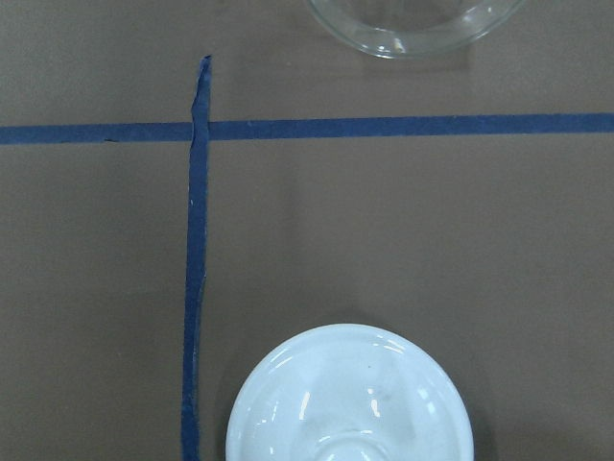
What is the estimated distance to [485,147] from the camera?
0.220m

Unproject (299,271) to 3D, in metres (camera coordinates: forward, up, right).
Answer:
(0.218, -0.019, -0.004)

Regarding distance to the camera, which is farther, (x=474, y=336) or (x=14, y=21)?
(x=14, y=21)

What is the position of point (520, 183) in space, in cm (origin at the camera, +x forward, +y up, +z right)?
(21.7, 2.4, 10.4)

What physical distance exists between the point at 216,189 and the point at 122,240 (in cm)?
5.4

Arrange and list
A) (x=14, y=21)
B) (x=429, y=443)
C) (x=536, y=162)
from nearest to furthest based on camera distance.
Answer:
(x=429, y=443)
(x=536, y=162)
(x=14, y=21)

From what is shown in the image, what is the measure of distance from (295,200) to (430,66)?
0.096m

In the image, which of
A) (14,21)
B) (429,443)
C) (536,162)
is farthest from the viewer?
(14,21)

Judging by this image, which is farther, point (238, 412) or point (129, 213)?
point (129, 213)

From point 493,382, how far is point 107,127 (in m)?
0.228

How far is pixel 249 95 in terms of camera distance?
0.228m

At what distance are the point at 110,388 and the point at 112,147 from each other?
0.120 m

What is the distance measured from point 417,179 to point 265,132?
80mm

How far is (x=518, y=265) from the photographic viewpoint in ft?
0.700

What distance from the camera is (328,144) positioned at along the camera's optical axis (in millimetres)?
224

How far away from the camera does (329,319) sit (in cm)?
21.5

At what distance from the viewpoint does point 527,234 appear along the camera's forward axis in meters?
0.214

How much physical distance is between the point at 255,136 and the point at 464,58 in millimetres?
113

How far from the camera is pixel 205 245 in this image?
0.727ft

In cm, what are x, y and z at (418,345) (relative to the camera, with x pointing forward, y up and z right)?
(21.2, -5.3, 5.3)

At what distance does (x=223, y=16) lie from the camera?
234 mm

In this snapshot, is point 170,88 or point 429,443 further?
point 170,88

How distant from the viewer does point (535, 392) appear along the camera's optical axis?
0.679 feet
